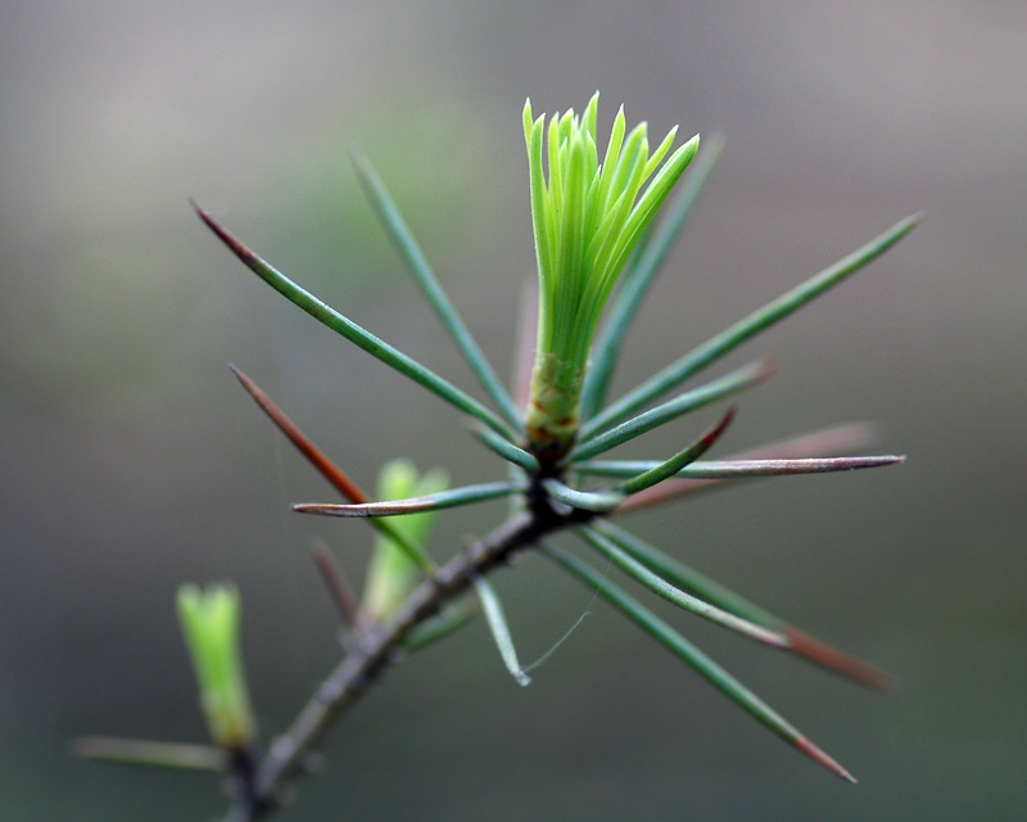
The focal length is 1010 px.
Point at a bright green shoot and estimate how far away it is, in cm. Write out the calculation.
Location: (583, 247)
Edges: (542, 457), (598, 95)
Apparent span = sqrt((598 - 542)^2 + (457 - 95)^2) = 366 px
True span ≈ 2.1 cm
Depth = focal length * true span / apparent span = 1010 * 2.1 / 366 = 5.8 cm
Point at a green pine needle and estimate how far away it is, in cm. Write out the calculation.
Location: (747, 328)
Edges: (583, 433), (919, 217)
Apparent span = sqrt((919 - 583)^2 + (433 - 217)^2) = 399 px
True span ≈ 2.5 cm
Depth = focal length * true span / apparent span = 1010 * 2.5 / 399 = 6.3 cm
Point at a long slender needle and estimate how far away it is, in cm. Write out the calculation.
Location: (354, 332)
Edges: (193, 206), (514, 439)
Apparent span = sqrt((514 - 193)^2 + (439 - 206)^2) = 397 px
True span ≈ 2.1 cm
Depth = focal length * true span / apparent span = 1010 * 2.1 / 397 = 5.3 cm
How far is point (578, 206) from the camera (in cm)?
5.5
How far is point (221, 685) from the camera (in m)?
0.084
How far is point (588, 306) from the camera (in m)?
0.058
